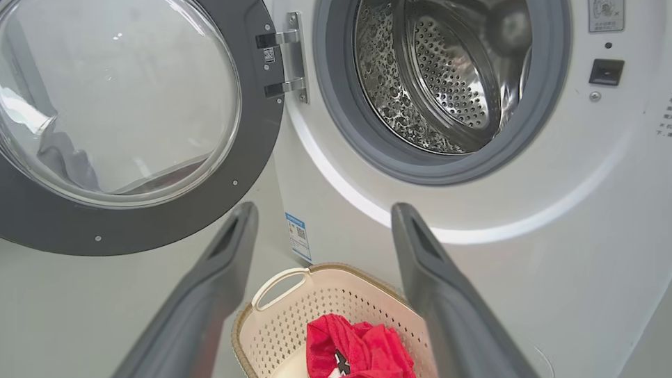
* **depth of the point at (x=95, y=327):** 27.6 in
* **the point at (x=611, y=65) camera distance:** 12.1 in
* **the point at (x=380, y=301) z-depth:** 20.6 in
